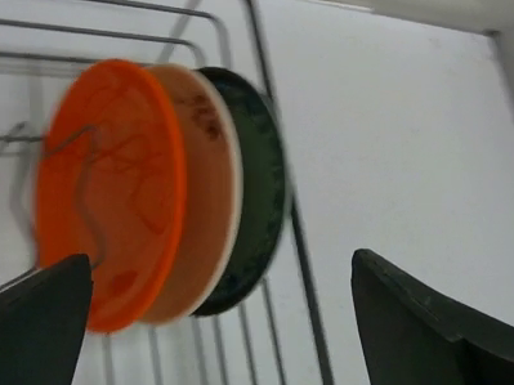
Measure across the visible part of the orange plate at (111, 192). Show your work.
Physical span ≈ 14.5 cm
Edge pixels: (111, 61), (111, 331)
Span in the image = 331 − 61 = 270 px
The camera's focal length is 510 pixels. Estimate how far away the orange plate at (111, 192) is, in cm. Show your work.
Distance = focal length × physical span ÷ span in the image = 510 × 14.5 ÷ 270 = 27.4 cm
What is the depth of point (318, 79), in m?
0.488
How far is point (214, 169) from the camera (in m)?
0.253
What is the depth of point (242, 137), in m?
0.296
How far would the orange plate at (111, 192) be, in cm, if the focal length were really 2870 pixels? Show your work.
Distance = focal length × physical span ÷ span in the image = 2870 × 14.5 ÷ 270 = 154.1 cm
